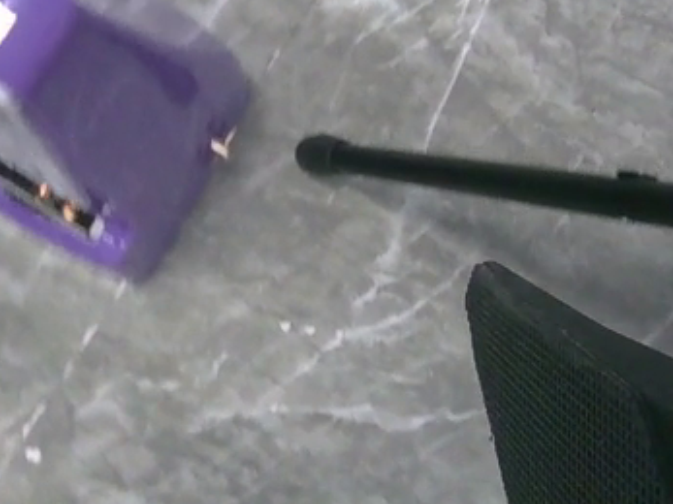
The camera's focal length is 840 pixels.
Question: 600 mm — is pixel (165, 342) closer than that to the camera?
Answer: Yes

Question: Quick one: depth of pixel (185, 349) (millimeters)?
Answer: Looks like 368 mm.

Question: distance from camera to pixel (367, 340) (millimeters)?
Answer: It's 377 mm away.

Question: Quick one: depth of pixel (538, 142) (millimeters)?
Answer: 384 mm from the camera.

Question: What is the true 3D distance from pixel (286, 483) to pixel (57, 479) (millimeters)?
Answer: It comes to 99 mm.

